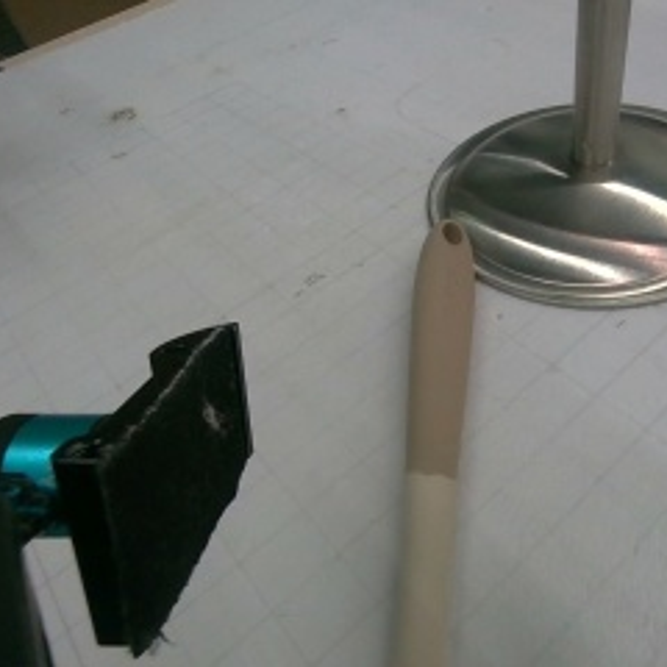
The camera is 6.8 in above the table.
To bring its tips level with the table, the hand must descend 3.3 in.
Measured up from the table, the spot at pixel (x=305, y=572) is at 0.0 in.
